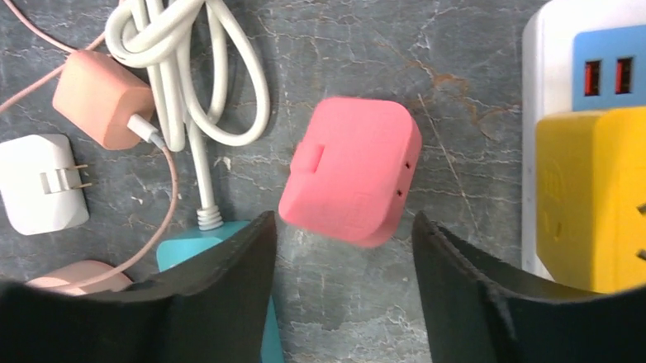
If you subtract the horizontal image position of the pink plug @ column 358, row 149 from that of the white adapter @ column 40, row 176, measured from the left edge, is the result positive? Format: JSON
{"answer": "no"}

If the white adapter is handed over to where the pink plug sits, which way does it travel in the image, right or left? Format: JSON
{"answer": "right"}

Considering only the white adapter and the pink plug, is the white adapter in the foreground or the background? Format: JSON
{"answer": "the background"}

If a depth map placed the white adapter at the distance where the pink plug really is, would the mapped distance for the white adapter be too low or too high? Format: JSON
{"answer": "too low"}

